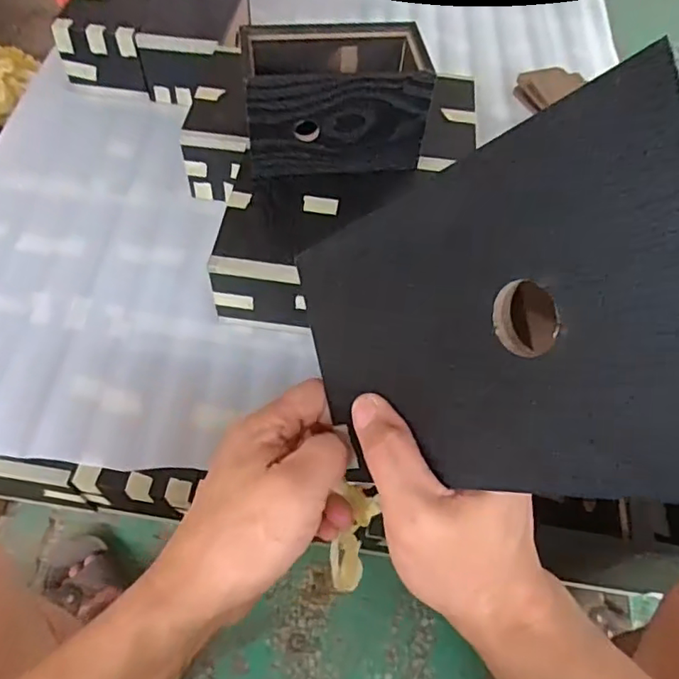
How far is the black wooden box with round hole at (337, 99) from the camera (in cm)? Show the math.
Endpoints: (245, 89), (433, 89)
Actual span ≈ 23.2 cm
Span in pixels = 433 - 245 = 188 px
Focal length ≈ 570 px
Depth = focal length · actual span / span in pixels = 570 · 23.2 / 188 = 70.3 cm
